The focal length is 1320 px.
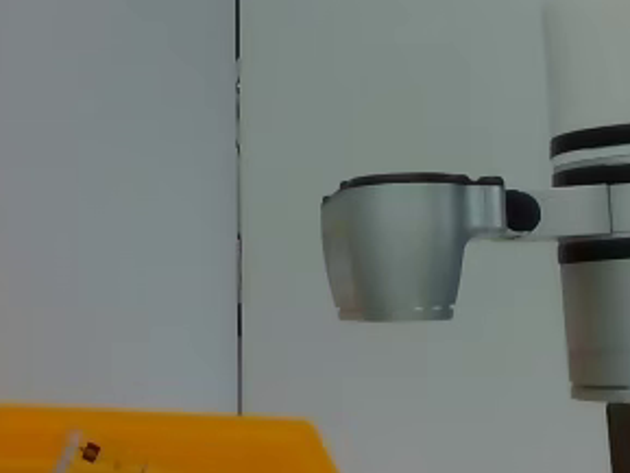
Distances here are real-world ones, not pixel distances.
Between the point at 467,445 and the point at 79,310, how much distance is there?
0.920 feet

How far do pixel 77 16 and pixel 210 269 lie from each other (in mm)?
222

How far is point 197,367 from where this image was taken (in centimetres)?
89.5

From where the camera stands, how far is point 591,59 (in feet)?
1.525

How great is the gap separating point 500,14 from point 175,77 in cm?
21.8

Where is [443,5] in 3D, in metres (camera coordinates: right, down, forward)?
(0.086, -0.155, 0.883)

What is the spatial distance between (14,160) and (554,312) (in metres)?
0.363

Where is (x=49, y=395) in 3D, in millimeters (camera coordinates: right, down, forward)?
(-148, 88, 742)

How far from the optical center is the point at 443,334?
89.2 centimetres

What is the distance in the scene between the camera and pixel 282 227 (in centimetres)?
93.2

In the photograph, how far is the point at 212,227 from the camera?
911 mm

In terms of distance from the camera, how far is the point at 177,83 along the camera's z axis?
0.866m

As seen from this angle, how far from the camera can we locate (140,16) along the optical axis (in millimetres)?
823

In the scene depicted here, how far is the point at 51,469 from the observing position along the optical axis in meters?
0.519

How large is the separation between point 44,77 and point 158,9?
13.2 cm

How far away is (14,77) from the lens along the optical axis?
708mm

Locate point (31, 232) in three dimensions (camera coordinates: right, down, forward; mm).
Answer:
(-155, -2, 725)
